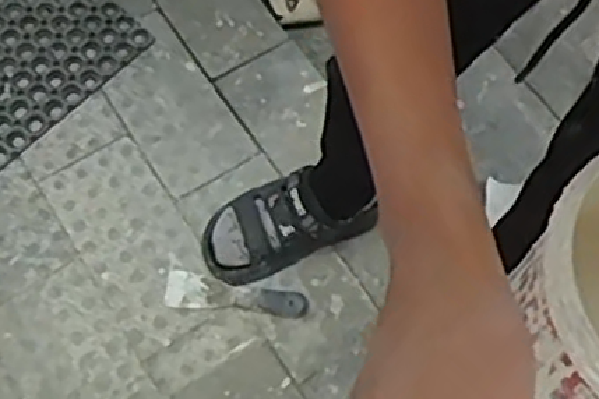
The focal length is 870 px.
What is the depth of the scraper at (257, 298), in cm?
119.4
